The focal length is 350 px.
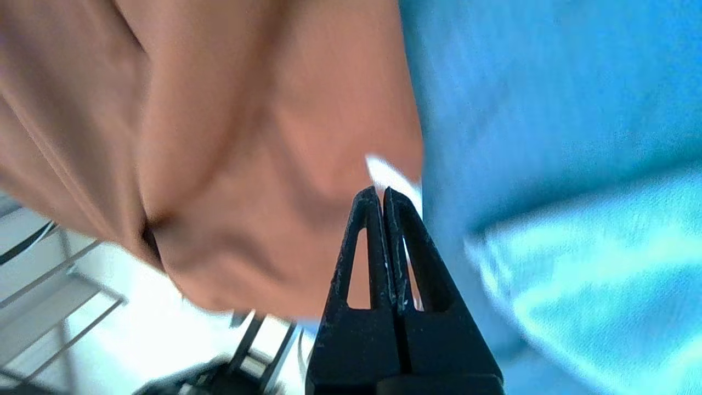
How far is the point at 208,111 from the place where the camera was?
0.182 metres

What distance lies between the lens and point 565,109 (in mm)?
159

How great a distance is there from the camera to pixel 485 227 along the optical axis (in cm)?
20.1

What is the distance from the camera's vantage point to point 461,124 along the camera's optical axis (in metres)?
0.179

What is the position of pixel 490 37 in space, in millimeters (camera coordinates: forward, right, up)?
(155, 61, 72)

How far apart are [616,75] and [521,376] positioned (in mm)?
211

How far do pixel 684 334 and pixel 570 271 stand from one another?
5.4cm

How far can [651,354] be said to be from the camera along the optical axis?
6.65 inches

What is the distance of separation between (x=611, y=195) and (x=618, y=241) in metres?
0.022

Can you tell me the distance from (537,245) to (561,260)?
13 mm

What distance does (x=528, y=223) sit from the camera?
179mm

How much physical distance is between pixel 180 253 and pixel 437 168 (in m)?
0.187

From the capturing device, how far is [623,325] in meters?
0.171

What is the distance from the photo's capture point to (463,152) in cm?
18.6

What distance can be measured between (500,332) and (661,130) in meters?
0.152

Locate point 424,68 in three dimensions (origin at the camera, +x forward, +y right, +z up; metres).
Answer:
(0.171, 0.035, 0.063)

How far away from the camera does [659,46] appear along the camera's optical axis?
0.449ft

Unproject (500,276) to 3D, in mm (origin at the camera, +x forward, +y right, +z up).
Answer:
(191, 80, -42)
